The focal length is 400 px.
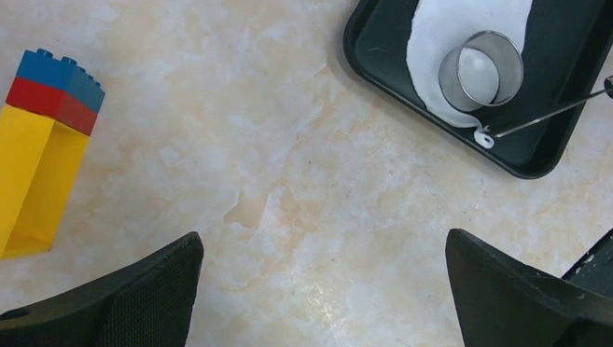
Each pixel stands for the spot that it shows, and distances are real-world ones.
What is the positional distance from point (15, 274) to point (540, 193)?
0.474 metres

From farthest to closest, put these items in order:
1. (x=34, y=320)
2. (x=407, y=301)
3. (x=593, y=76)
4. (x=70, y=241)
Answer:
(x=593, y=76) → (x=407, y=301) → (x=70, y=241) → (x=34, y=320)

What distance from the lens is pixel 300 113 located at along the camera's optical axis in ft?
1.201

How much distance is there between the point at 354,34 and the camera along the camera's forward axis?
366mm

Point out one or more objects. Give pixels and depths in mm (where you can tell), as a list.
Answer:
- metal ring cutter (480, 70)
- dough (476, 15): 396 mm

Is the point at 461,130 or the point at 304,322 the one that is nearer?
the point at 304,322

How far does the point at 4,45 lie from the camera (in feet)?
1.100

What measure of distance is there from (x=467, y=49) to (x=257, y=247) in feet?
0.914

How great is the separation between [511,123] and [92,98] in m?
0.381

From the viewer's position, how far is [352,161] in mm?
369

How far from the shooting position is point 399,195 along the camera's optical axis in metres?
0.373

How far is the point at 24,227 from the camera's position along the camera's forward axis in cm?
30.7

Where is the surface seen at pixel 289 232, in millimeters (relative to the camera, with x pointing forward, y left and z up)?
(354, 14, -52)

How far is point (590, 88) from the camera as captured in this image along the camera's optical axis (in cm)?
39.1

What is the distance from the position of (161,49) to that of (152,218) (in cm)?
14.4

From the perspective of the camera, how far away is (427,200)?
376 millimetres

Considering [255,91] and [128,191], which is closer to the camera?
[128,191]

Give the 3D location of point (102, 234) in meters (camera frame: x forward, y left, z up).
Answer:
(0.331, 0.165, -0.050)
